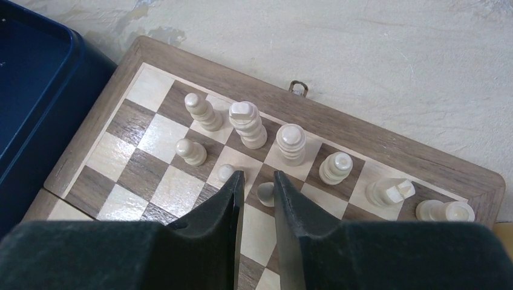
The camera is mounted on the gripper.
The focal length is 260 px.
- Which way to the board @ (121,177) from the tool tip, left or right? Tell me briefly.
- That's left.
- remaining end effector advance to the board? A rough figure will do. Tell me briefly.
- Around 2 cm forward.
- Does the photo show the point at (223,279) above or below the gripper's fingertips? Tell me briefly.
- In the photo, the point at (223,279) is below the gripper's fingertips.
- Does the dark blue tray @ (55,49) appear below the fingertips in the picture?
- No.
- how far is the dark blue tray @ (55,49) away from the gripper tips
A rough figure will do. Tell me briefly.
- 25 cm from the fingertips.
